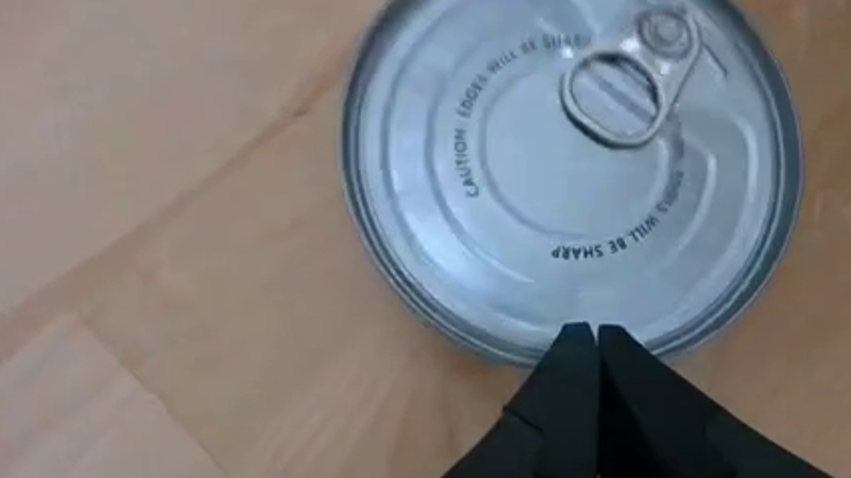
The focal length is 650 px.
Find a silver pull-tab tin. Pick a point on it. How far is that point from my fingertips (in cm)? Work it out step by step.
Where the fingertips would meet: pixel (584, 362), depth ≈ 11.0 cm
Silver pull-tab tin: pixel (575, 143), depth ≈ 13.1 cm
Ahead = object depth − fingertip depth = 13.1 − 11.0 = 2.1 cm
Right of the fingertips ≈ 0.0 cm
Down from the fingertips ≈ -4.1 cm
Straight-line distance = √(ahead² + right² + down²) = √(2.1² + 0.0² + (-4.1)²) = 4.6 cm
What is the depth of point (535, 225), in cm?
12.7
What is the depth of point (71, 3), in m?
0.152
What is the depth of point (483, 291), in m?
0.126
